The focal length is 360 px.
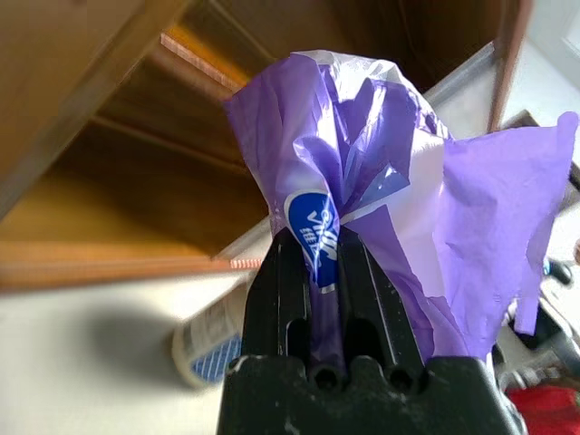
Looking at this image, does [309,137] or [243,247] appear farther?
[243,247]

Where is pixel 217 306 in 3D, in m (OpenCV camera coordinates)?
(-0.054, 0.066, 0.268)

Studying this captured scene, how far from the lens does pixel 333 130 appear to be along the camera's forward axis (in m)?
0.10

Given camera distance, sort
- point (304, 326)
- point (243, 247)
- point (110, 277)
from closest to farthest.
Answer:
point (304, 326) → point (110, 277) → point (243, 247)

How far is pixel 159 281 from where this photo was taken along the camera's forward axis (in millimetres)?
291

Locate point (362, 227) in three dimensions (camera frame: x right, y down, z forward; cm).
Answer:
(2.2, 0.2, 11.0)

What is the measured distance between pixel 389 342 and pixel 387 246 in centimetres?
4.6

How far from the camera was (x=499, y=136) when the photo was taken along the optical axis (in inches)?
5.35

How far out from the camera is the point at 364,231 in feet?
0.36

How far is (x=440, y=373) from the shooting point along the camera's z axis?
0.199ft

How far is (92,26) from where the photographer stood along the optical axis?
12.1 centimetres

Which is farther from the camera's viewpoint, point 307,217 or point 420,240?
point 420,240

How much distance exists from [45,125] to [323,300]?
0.12m

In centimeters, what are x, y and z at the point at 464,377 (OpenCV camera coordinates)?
(3.0, 2.7, 6.0)

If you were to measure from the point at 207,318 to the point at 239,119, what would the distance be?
7.22 inches

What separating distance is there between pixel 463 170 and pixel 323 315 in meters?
0.09

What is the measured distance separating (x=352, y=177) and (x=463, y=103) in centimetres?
23.0

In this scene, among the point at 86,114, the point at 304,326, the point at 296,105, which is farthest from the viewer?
the point at 86,114

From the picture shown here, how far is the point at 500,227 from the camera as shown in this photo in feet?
0.44

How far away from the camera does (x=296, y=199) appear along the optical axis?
0.286 feet

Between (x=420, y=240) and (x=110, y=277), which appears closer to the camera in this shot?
(x=420, y=240)

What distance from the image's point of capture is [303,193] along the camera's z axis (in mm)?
87
